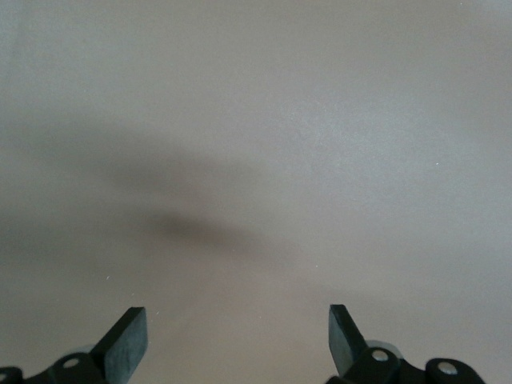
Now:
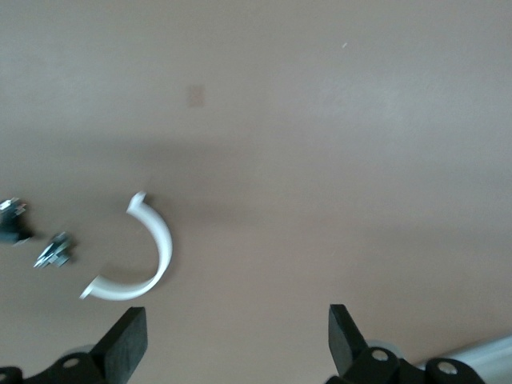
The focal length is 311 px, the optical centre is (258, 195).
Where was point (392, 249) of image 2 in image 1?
[198, 289]
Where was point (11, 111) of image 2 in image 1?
out of view
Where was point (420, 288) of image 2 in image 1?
[232, 355]
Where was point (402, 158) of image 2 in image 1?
[228, 157]
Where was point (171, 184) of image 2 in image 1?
out of view
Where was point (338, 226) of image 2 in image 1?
[120, 236]
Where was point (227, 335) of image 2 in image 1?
out of view
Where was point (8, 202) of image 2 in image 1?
out of view
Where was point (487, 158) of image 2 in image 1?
[348, 185]
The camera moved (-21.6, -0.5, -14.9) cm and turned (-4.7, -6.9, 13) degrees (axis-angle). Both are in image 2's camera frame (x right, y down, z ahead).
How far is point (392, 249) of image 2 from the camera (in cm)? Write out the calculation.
Match in image 1: (198, 289)
Lens distortion: small
Corrected for the turn = (198, 289) rotated by (4.7, 6.9, -13) degrees = (256, 268)
Disparity in x = 256 − 392 = -136 px
Pixels from centre = 256 − 258 = -2 px
Depth = (focal length × move right − pixels from centre × move ahead) / disparity = (311 × (-21.6) − (-2) × (-14.9)) / (-136) = (-6717.6 − 29.8) / (-136) = -6747.4 / (-136) = 49.6 cm
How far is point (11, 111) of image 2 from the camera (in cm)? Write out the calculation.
Match in image 1: out of view, so can't triangulate
Estimated depth ≈ 44.4 cm
